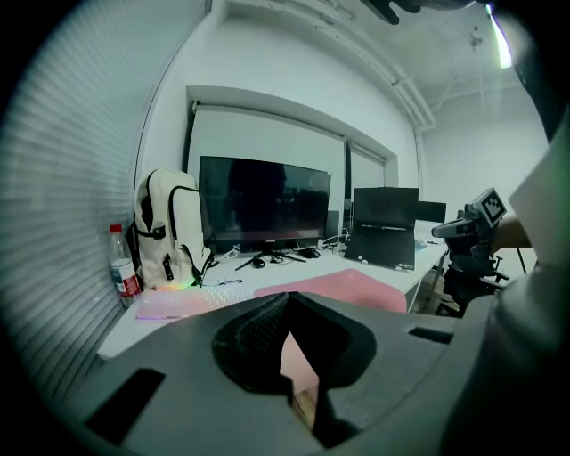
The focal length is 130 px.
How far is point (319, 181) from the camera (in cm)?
65.4
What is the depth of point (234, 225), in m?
0.55
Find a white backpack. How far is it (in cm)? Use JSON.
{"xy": [175, 256], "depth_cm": 33.4}
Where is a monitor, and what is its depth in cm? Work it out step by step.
Pixel: (252, 199)
Edge pixels: (264, 161), (264, 241)
Span in pixels = 241 − 161 = 80 px
Physical span ≈ 35.8 cm
Depth = focal length × physical span ÷ span in pixels = 130 × 35.8 ÷ 80 = 58.2 cm
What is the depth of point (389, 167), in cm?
145.6
